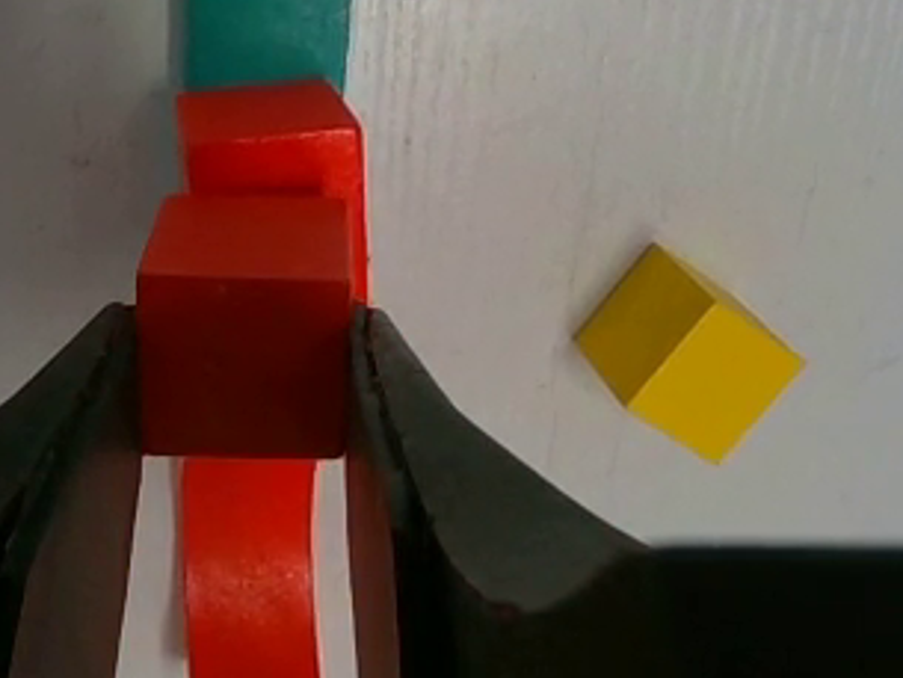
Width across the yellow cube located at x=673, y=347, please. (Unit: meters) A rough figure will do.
0.03 m.

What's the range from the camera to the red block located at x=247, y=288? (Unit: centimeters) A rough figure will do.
14 cm.

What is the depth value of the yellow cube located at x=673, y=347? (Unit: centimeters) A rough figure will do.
20 cm.

